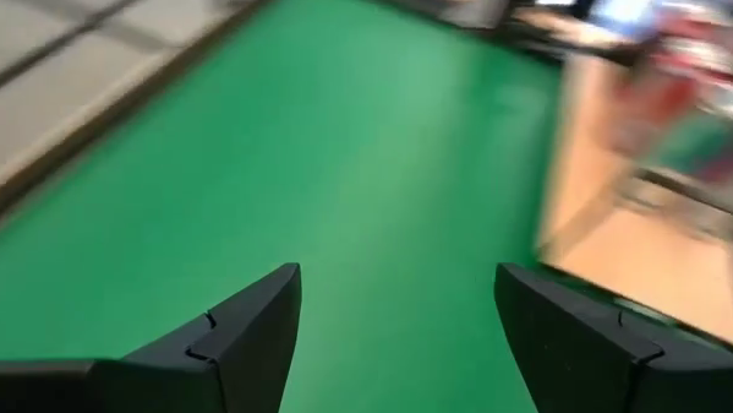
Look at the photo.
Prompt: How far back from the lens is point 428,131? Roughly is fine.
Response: Roughly 53 centimetres.

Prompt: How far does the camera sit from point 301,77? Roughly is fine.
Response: Estimated at 55 centimetres.

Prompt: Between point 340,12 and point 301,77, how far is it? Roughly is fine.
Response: Somewhere around 19 centimetres.

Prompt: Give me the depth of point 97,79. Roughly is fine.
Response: About 154 centimetres from the camera.

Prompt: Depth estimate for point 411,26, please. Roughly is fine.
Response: That's 67 centimetres.

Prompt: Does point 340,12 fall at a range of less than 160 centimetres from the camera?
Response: yes

